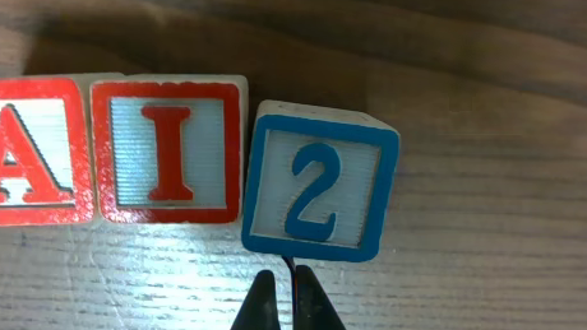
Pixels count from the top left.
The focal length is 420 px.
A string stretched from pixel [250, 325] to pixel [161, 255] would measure 5.9 centimeters.
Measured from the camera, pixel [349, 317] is 12.7 centimeters away.
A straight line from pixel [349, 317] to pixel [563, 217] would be 6.9 centimeters long.
